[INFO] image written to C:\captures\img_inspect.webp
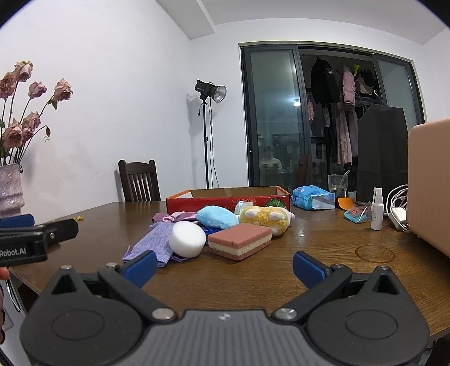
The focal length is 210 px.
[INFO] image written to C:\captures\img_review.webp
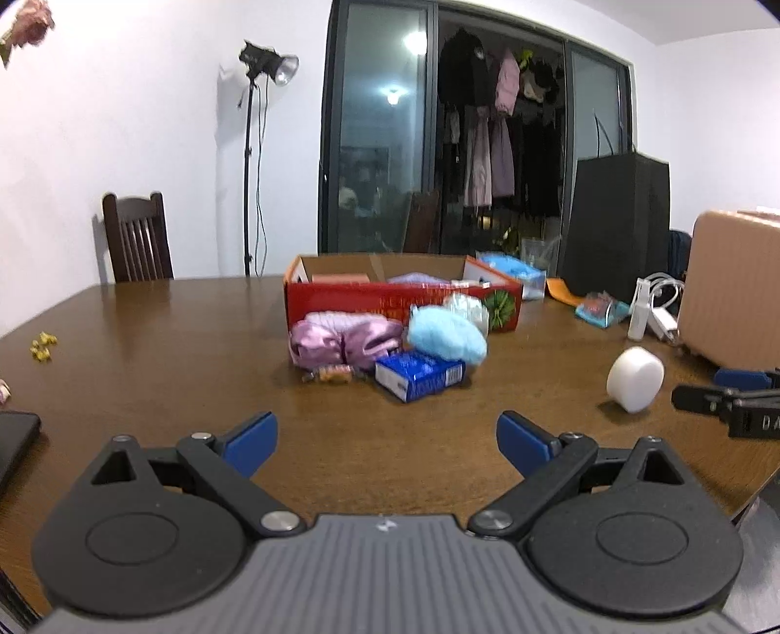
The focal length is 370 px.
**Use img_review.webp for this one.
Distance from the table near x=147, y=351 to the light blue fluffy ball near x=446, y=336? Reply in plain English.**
I get 36.0 cm.

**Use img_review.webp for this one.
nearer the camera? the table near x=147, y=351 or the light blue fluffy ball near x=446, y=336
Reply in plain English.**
Should be the light blue fluffy ball.

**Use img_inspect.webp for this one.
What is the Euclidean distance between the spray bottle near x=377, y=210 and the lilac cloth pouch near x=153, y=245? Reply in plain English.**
They're about 46.6 cm apart.

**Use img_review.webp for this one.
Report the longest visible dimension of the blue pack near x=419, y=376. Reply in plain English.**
close to 8.7 cm

